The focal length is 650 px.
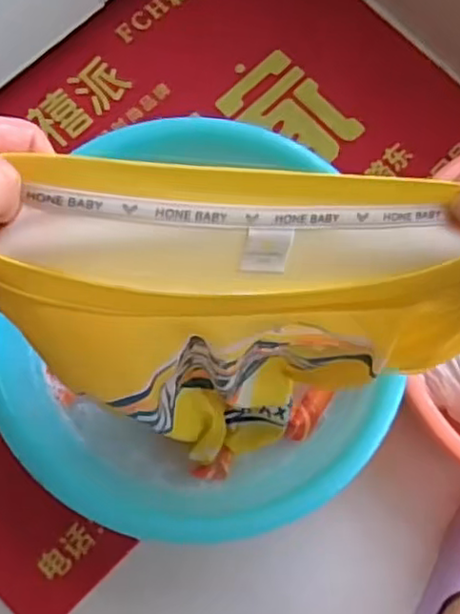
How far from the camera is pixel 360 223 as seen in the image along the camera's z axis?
0.929ft

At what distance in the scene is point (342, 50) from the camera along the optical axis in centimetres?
82.3

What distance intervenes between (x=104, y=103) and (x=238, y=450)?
17.32 inches

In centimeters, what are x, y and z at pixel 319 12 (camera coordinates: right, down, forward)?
(11.3, -36.9, 83.2)

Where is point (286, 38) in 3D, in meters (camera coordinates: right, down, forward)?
(0.070, -0.334, 0.823)

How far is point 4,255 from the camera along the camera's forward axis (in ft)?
0.806

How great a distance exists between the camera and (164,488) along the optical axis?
0.601 metres

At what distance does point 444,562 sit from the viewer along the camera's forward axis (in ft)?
2.137

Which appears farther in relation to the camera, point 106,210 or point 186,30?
point 186,30

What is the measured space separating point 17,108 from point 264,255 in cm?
58.7

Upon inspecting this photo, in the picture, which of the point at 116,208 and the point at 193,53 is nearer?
the point at 116,208

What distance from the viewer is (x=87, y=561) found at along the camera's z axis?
0.640m

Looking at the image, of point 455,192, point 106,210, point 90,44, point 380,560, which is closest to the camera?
point 106,210

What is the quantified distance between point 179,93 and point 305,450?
45.3cm

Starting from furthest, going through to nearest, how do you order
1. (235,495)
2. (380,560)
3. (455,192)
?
(380,560) > (235,495) > (455,192)

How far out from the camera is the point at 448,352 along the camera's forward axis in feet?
1.227

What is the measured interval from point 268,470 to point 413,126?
45.7 cm

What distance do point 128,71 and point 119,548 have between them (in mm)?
547

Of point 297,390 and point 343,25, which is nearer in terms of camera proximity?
point 297,390

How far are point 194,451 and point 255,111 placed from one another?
0.419 m

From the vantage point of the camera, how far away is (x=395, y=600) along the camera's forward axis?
65.6 cm

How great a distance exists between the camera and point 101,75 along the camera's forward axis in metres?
0.784

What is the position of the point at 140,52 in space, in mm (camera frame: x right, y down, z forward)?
(-109, -308, 801)
